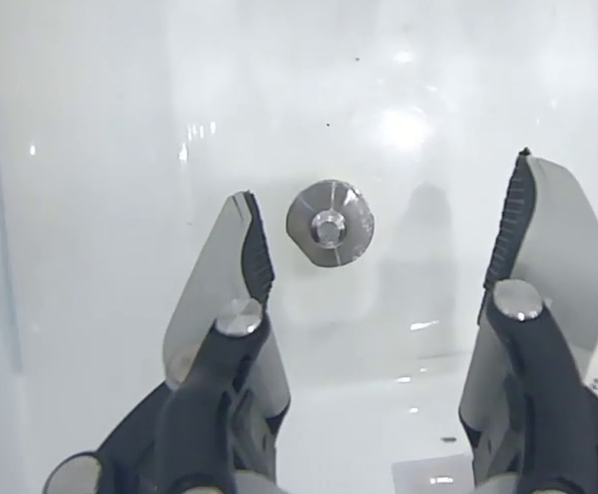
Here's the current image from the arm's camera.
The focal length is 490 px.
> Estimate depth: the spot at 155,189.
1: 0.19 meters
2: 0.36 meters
1
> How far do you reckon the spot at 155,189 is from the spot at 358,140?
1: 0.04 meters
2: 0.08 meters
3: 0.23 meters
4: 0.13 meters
2
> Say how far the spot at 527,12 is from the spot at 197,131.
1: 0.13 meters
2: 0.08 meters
1
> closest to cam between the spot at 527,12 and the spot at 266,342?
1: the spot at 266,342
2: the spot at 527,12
1
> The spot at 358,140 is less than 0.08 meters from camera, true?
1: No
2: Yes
1
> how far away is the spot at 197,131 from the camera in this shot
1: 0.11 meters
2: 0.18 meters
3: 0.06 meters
2
